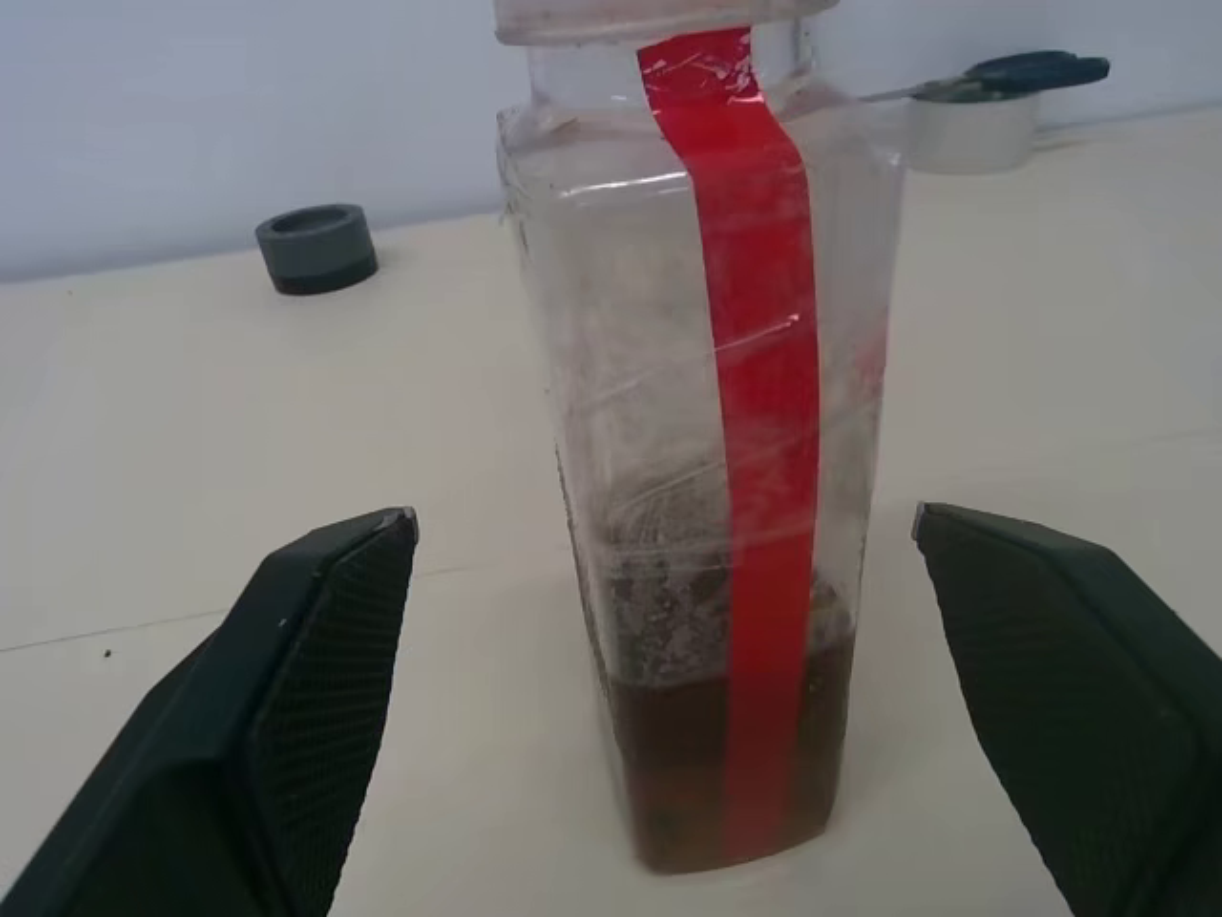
Measured across, the cap at x=316, y=249 comes to 6 cm.
By my estimate, the bottle is 8 cm from the camera.
